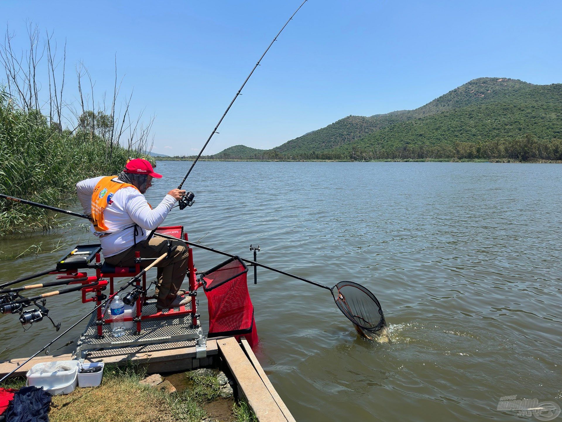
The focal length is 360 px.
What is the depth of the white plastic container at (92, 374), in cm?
359.6
